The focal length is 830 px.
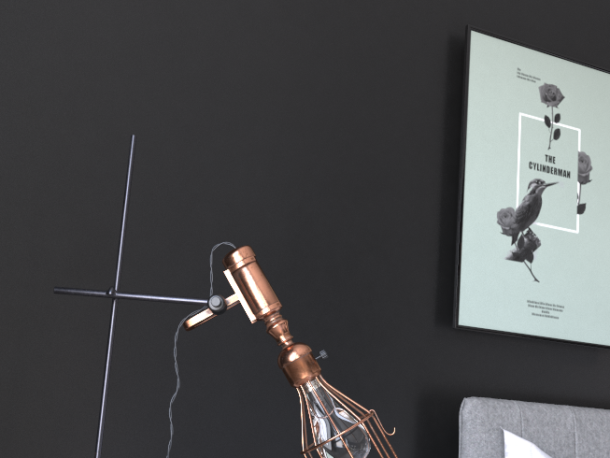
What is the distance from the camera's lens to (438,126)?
2.95 meters

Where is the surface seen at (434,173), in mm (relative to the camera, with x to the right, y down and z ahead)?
(446, -191, 2911)

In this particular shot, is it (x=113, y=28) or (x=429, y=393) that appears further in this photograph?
(x=429, y=393)

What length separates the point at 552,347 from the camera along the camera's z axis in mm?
3057

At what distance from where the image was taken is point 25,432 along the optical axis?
2134 millimetres

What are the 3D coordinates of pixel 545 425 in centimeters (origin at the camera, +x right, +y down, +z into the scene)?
(79, 65, 278)

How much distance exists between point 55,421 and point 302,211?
988mm

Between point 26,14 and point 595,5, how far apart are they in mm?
2248

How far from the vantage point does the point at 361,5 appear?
2.86 metres

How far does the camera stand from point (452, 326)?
9.19ft

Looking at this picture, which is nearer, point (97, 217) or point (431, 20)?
point (97, 217)

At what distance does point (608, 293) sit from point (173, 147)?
5.70 ft

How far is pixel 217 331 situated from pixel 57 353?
48 centimetres

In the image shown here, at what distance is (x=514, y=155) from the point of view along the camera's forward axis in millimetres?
3030

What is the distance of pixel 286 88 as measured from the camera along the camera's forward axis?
8.77 feet

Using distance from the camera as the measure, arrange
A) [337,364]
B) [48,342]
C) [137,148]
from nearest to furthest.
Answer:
1. [48,342]
2. [137,148]
3. [337,364]

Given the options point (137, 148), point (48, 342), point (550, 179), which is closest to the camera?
point (48, 342)

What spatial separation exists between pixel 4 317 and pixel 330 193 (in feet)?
3.59

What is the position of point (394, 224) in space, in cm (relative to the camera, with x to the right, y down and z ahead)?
(30, -1, 280)

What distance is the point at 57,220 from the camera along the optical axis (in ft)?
7.40

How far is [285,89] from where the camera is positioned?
2671 mm

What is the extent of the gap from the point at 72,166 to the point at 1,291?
15.8 inches

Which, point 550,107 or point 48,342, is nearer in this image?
point 48,342
